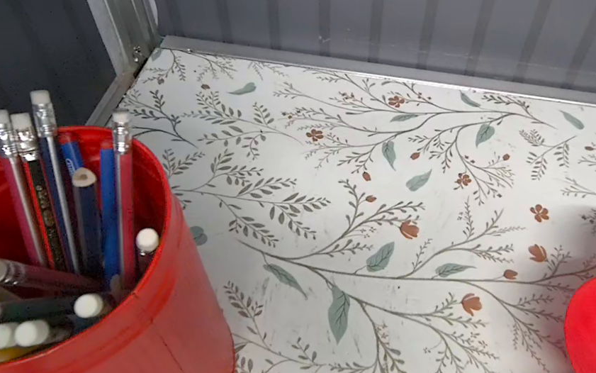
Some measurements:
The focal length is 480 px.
<question>does the camera sit more than 80 centimetres from point (x=273, y=120)
True or false?</question>
<answer>False</answer>
<question>What's the straight distance from point (x=487, y=361) over to point (x=358, y=47)? Answer in centimeters.</question>
<answer>34.8</answer>
<question>Distance of point (x=191, y=344) relative to point (x=209, y=32)? Answer in centimeters.</question>
<answer>40.7</answer>
<question>i need the depth for point (x=358, y=47)
Answer in centimeters.</question>
<answer>53.7</answer>
<question>how far away is point (x=470, y=361) from the camera in this shot
Answer in centimeters.</question>
<answer>31.4</answer>
<question>How far is point (x=487, y=361) from where the picture was taken? Answer in centimeters.</question>
<answer>31.3</answer>
<question>Compared with point (x=209, y=32), is point (x=191, y=344) farther from the camera? True or false?</question>
<answer>False</answer>
